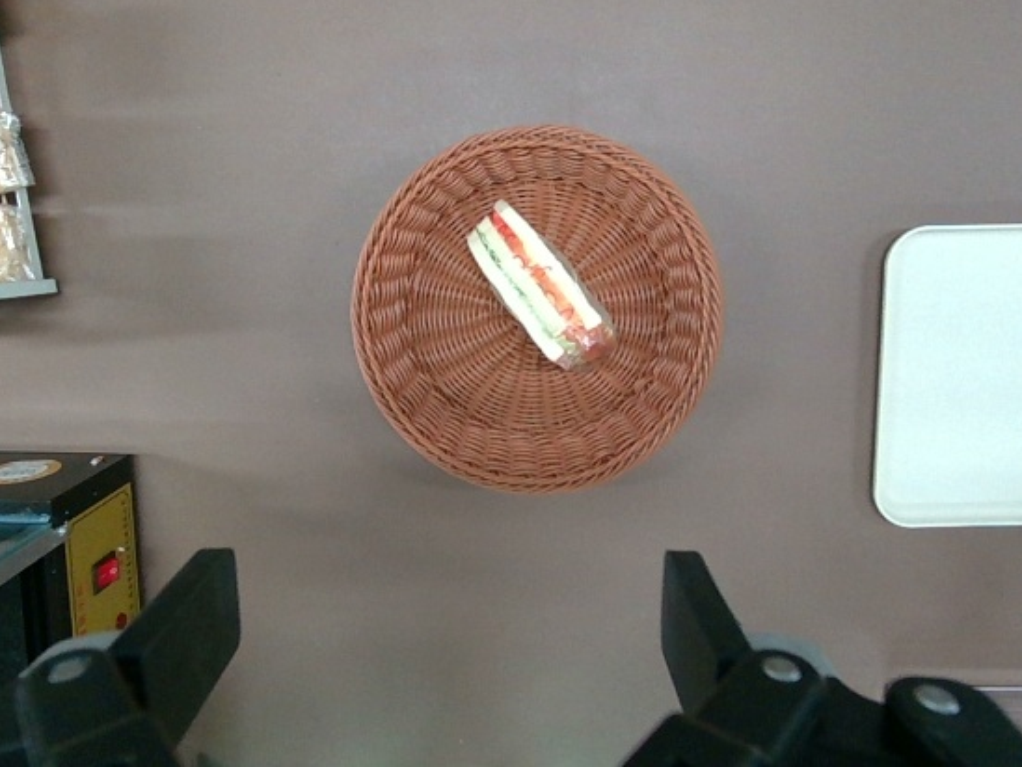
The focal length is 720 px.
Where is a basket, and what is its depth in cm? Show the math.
Pixel: (432, 376)
Edges: (350, 309), (721, 309)
Apparent size = 721 - 350 = 371 px
True size: about 29.2 cm
Distance from the camera = focal length * true size / apparent size = 720 * 29.2 / 371 = 56.7 cm
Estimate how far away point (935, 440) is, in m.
0.63
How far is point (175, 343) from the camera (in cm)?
63.8
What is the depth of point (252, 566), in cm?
66.5
